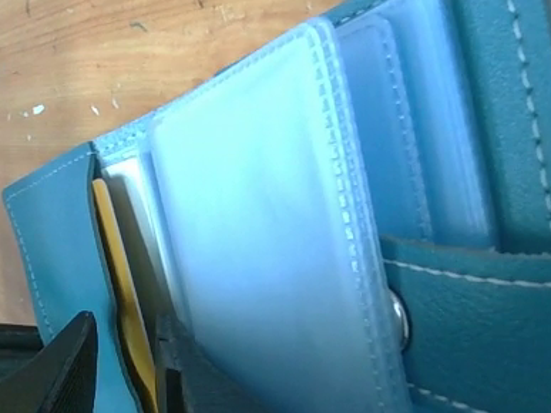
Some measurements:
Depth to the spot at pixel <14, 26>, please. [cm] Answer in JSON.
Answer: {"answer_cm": 19.4}
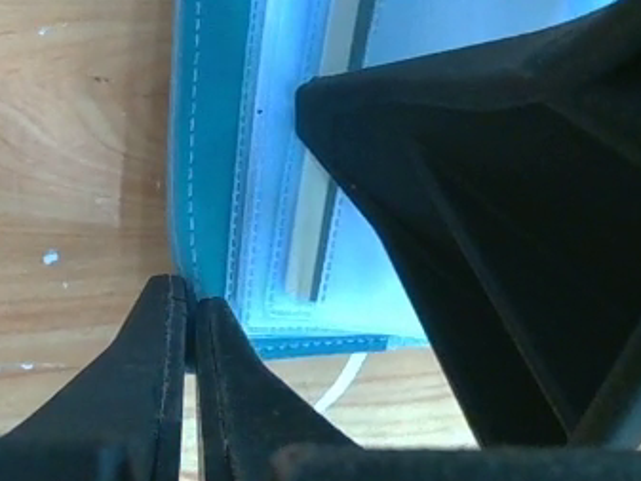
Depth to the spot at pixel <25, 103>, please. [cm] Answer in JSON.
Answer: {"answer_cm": 14.1}
